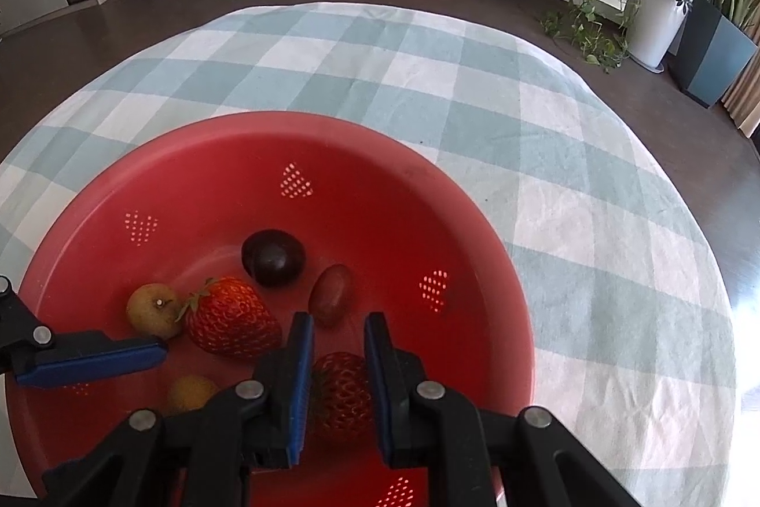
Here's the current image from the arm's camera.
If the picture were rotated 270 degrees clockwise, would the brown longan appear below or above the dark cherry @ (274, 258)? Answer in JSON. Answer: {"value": "below"}
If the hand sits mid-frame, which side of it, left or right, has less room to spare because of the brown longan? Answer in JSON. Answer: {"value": "left"}
